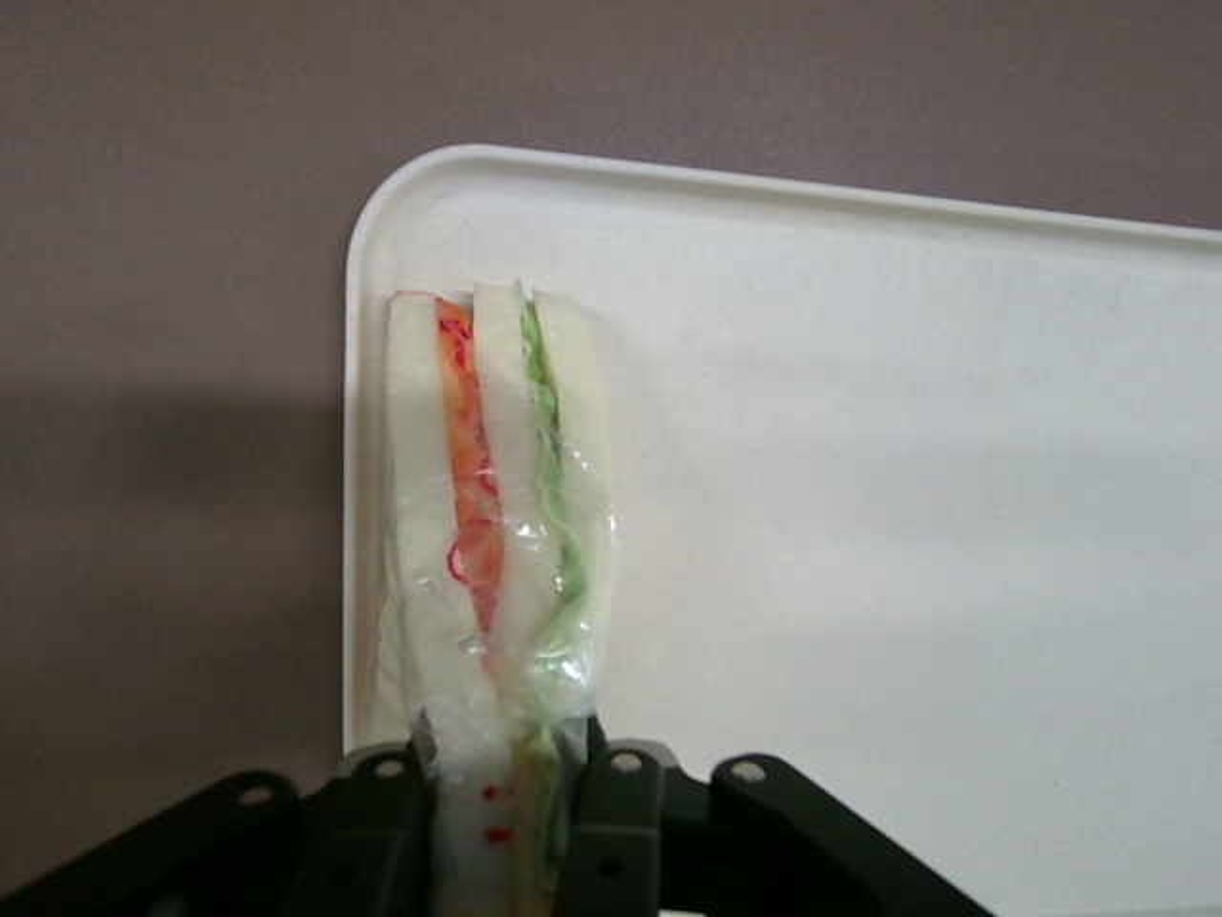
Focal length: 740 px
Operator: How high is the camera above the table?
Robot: 0.212 m
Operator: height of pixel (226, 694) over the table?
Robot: 0.000 m
